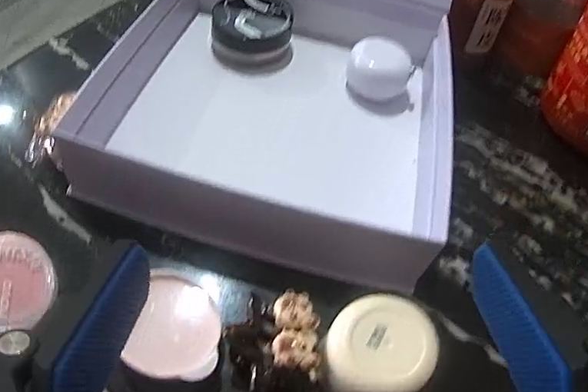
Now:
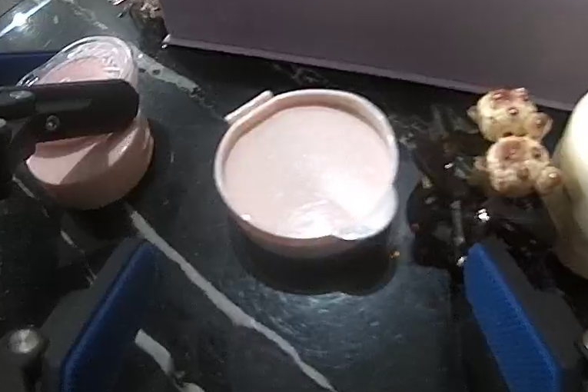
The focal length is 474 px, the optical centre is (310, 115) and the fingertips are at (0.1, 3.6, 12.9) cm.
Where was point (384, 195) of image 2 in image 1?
[209, 354]
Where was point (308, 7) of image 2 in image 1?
[172, 203]
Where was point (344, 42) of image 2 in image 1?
[198, 224]
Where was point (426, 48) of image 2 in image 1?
[255, 240]
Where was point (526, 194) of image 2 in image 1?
[295, 368]
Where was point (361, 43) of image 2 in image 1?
[209, 229]
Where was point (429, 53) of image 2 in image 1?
[257, 242]
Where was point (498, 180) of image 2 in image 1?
[276, 359]
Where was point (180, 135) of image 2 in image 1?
[77, 276]
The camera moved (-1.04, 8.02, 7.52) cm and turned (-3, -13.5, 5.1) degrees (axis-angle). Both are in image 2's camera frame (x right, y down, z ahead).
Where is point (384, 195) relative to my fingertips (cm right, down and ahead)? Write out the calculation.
In image 1: (209, 354)
Lens distortion: too large to triangulate
Estimated depth: about 13.7 cm
Right of the camera = (x - centre x) * depth / focal length = (384 - 310) * 13.7 / 474 = 2.1 cm
Down from the camera = (y - centre y) * depth / focal length = (195 - 115) * 13.7 / 474 = 2.3 cm
Offset = (right, down, depth) - fingertips = (2.1, 2.3, 13.7) - (0.1, 3.6, 12.9) = (2.0, -1.3, 0.8) cm
Between the fingers? maybe
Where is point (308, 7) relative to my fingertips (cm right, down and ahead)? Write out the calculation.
In image 1: (172, 203)
Lens distortion: small
Without the rotation = (172, 203) rotated by (3, 13.5, -5.1) degrees = (295, 181)
Shift in y = 181 - 7 = 174 px
Pixels from centre = 181 - 115 = 66 px
Depth = (focal length * move down - pixels from centre * move ahead) / shift = (474 * 8.02 - 66 * 7.52) / 174 = (3801.48 - 496.32) / 174 = 3305.16 / 174 = 19.0 cm
Right of the camera = (x - centre x) * depth / focal length = (308 - 310) * 19.0 / 474 = -0.1 cm
Down from the camera = (y - centre y) * depth / focal length = (7 - 115) * 19.0 / 474 = -4.3 cm
Offset = (right, down, depth) - fingertips = (-0.1, -4.3, 19.0) - (0.1, 3.6, 12.9) = (-0.2, -7.9, 6.1) cm
Between the fingers? no
